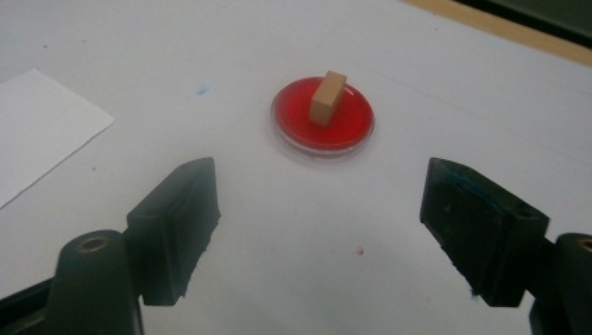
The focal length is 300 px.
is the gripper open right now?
Yes, it's open.
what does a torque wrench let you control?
How tightly a fastener is turned.
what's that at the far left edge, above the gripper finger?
It's the corner of a flat white sheet that looks like paper.
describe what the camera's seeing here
The view looks down past two dark gripper fingers at a white work surface. A shallow round dish with a red interior sits near the top middle, with a small tan block on it. There's also a white sheet at the left and a few small coloured marks on the surface.
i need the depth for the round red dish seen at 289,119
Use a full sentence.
The range from the camera to the round red dish seen at 289,119 is 227 mm.
